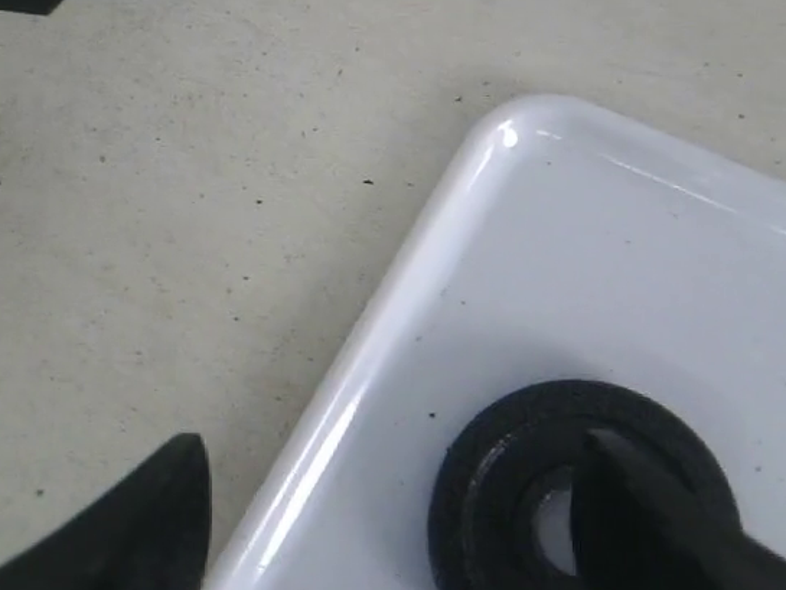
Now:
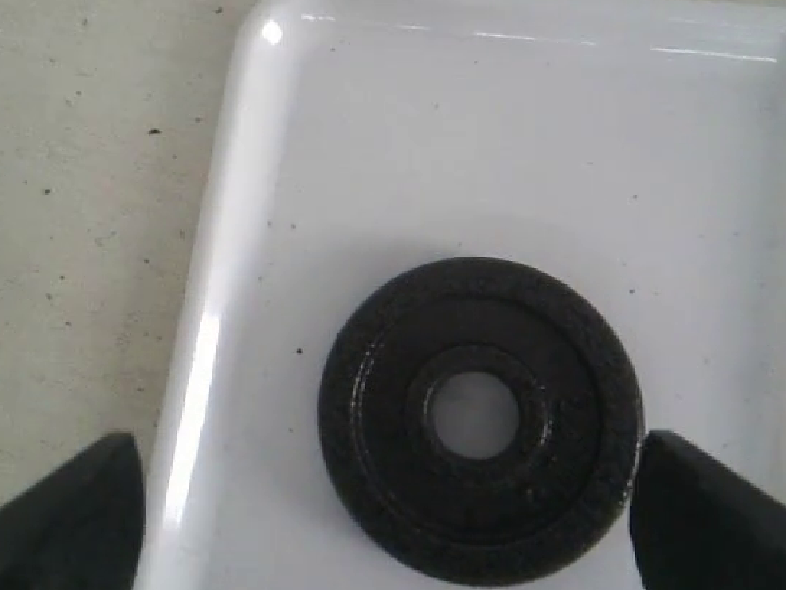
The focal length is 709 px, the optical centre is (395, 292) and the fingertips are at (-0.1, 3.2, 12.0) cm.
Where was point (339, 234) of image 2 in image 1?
[503, 324]
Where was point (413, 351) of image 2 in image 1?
[542, 454]
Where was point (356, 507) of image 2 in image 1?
[447, 578]
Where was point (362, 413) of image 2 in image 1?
[478, 493]
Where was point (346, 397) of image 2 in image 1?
[469, 474]
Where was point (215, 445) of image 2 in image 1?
[332, 474]
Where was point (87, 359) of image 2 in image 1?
[241, 356]
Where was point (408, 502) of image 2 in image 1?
out of view
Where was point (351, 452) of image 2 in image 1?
[457, 526]
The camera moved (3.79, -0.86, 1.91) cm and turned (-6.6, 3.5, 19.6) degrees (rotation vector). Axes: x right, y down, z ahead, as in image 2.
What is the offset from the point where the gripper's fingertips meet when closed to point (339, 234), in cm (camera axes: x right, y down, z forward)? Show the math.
Same point in image 1: (503, 324)
Lens distortion: small
Corrected for the turn = (503, 324) rotated by (6.6, -3.5, -19.6) degrees = (451, 213)
Disparity in x = 451 − 339 = 112 px
Pixels from centre = 451 − 395 = 56 px
Depth = (focal length × move right − pixels from centre × move ahead) / disparity = (709 × 3.79 − 56 × 1.91) / 112 = (2687.11 − 106.96) / 112 = 2580.15 / 112 = 23.0 cm
Right of the camera = (x − centre x) × depth / focal length = (339 − 395) × 23.0 / 709 = -1.8 cm
Down from the camera = (y − centre y) × depth / focal length = (234 − 292) × 23.0 / 709 = -1.9 cm
Offset = (right, down, depth) − fingertips = (-1.8, -1.9, 23.0) − (-0.1, 3.2, 12.0) = (-1.7, -5.1, 11.0) cm
Is that point where the fingertips would close? no
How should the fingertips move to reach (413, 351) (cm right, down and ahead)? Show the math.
Same point in image 1: (542, 454)
Lens distortion: small
Corrected for the turn = (542, 454) rotated by (6.6, -3.5, -19.6) degrees = (527, 321)
Disparity in x = 527 − 413 = 114 px
Pixels from centre = 527 − 395 = 132 px
Depth = (focal length × move right − pixels from centre × move ahead) / disparity = (709 × 3.79 − 132 × 1.91) / 114 = (2687.11 − 252.12) / 114 = 2434.99 / 114 = 21.4 cm
Right of the camera = (x − centre x) × depth / focal length = (413 − 395) × 21.4 / 709 = 0.5 cm
Down from the camera = (y − centre y) × depth / focal length = (351 − 292) × 21.4 / 709 = 1.8 cm
Offset = (right, down, depth) − fingertips = (0.5, 1.8, 21.4) − (-0.1, 3.2, 12.0) = (0.6, -1.4, 9.4) cm
Is that point where the fingertips would close? no
